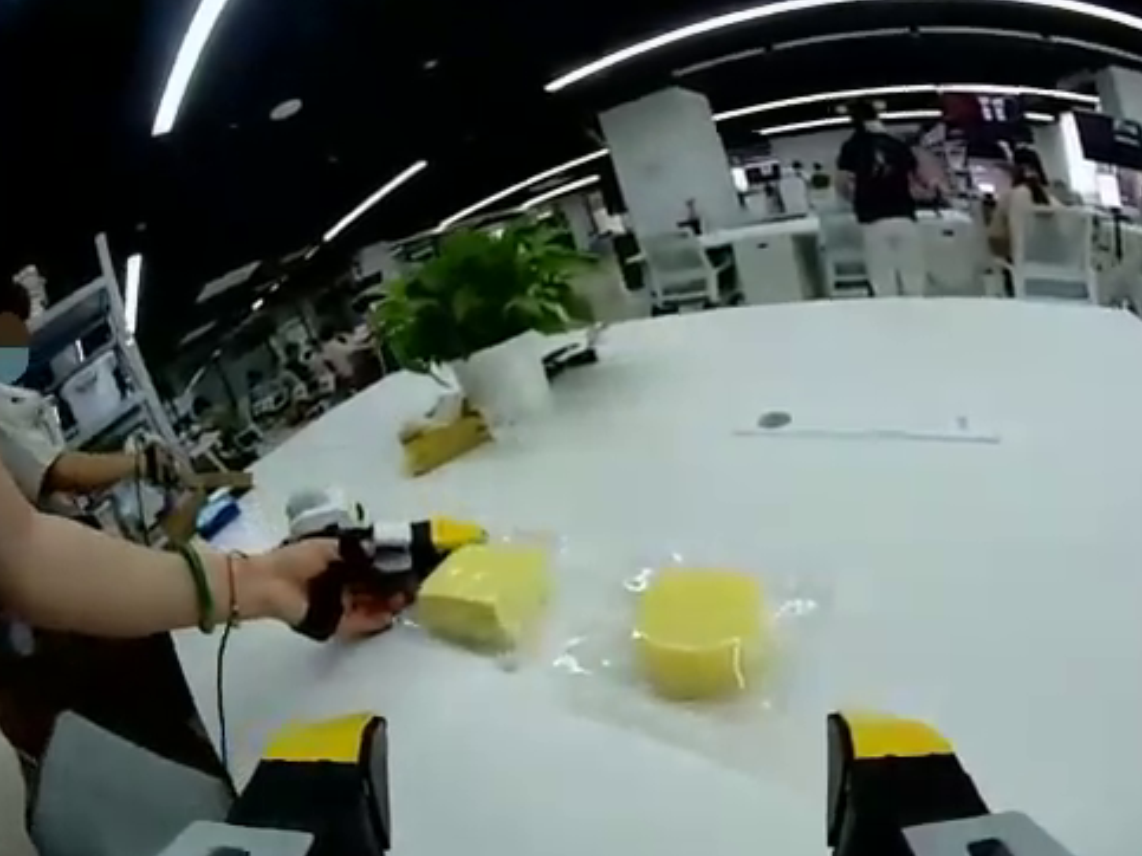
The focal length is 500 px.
- is the yellow silicone block at pixel column 701, row 618 more than 43mm across
Yes or no?
- yes
- The potted plant at pixel column 474, row 310 needs to end up where the yellow silicone block at pixel column 701, row 618 is; how far left/right, up/down and forward/back should it go by the camera's axes?
- 234mm right, then 326mm down, then 353mm back
